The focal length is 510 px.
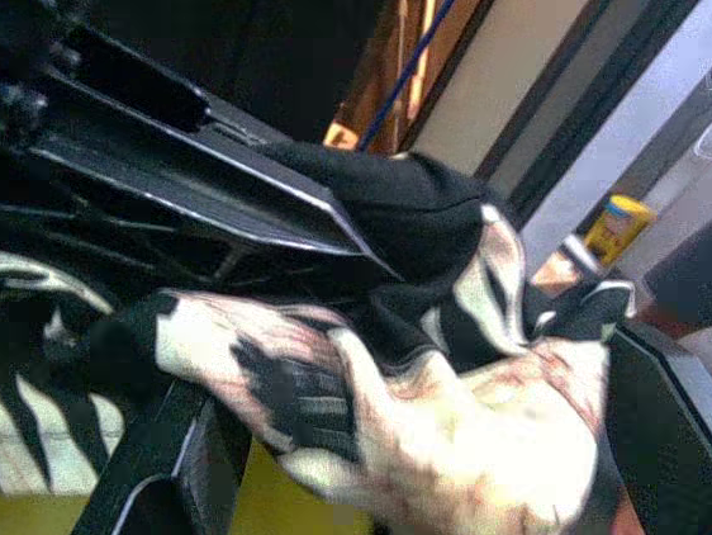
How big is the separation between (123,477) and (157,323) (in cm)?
2.1

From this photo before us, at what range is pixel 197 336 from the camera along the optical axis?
0.248 ft

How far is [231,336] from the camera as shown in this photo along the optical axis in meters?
0.079

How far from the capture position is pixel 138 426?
2.77 inches

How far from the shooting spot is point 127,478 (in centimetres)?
6.6

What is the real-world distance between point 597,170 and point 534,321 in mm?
832

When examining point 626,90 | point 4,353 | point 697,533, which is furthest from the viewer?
point 626,90

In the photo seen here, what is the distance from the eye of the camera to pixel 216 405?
0.074 m

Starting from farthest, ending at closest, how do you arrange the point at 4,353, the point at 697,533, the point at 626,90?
1. the point at 626,90
2. the point at 4,353
3. the point at 697,533

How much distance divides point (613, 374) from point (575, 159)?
2.687ft

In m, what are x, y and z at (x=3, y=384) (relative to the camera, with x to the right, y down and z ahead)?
(-0.064, 0.021, 0.097)

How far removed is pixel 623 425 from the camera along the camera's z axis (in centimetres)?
8.1

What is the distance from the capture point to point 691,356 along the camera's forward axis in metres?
0.084

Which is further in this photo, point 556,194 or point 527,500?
point 556,194

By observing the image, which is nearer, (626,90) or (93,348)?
(93,348)

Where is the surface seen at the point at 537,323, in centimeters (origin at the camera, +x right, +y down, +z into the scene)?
(3.3, 1.0, 9.2)

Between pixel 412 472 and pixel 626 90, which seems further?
pixel 626 90

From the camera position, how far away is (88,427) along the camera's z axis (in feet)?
0.299

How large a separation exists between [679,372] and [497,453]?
3.2 cm

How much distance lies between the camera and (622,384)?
0.083 metres

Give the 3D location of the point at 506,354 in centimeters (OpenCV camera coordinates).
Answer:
(2.8, 1.6, 9.4)
